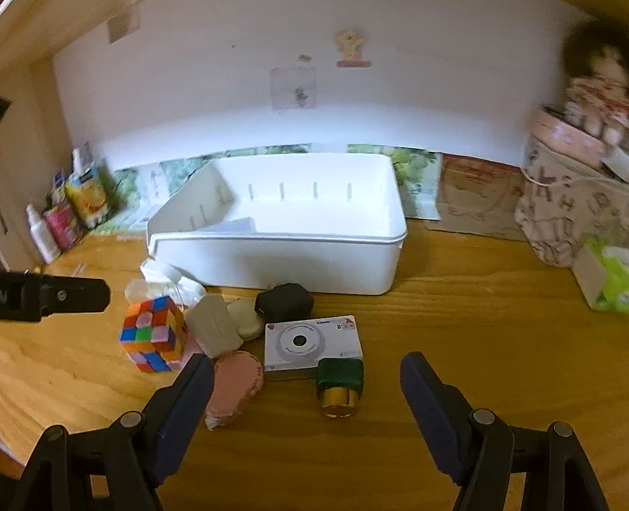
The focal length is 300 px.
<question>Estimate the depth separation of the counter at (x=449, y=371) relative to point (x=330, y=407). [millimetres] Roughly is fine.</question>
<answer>41</answer>
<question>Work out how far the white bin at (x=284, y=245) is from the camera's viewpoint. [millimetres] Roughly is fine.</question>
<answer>301</answer>
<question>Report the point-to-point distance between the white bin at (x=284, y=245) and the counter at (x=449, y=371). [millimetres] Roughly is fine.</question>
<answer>207</answer>
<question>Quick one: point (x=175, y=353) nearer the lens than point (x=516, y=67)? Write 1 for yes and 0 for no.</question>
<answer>1</answer>
